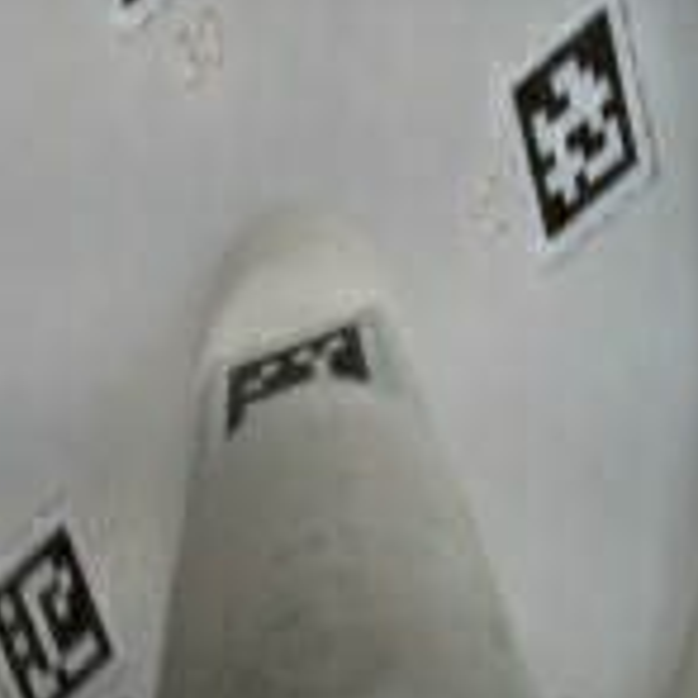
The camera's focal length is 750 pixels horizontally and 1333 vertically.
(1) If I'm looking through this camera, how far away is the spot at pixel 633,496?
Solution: 17.3 cm
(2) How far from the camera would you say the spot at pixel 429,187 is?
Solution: 15.7 cm
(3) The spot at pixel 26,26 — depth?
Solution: 14.2 cm
